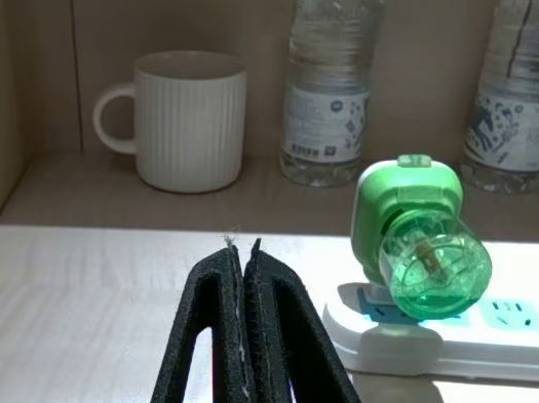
Edge to edge, the translucent green bottle spans 52 millimetres.
The 3D distance between the power strip at column 522, row 339 and the translucent green bottle at column 416, row 247 comes to 92 millimetres.
